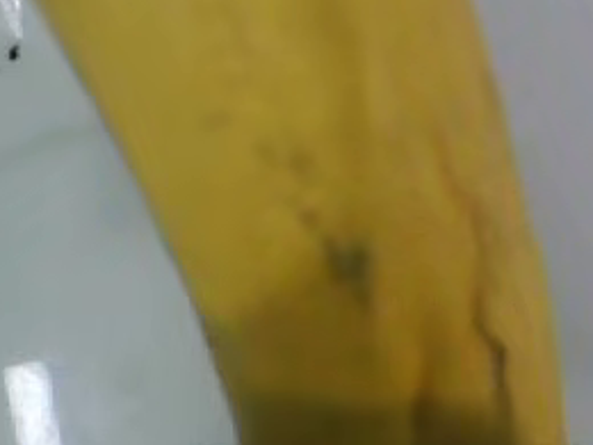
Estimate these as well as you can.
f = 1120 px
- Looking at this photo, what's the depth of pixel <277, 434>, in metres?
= 0.096
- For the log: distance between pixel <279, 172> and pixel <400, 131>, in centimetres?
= 1.0
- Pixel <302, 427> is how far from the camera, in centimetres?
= 9.5
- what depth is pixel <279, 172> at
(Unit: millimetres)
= 88
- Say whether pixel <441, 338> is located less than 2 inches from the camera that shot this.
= Nope.
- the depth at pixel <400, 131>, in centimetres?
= 8.6
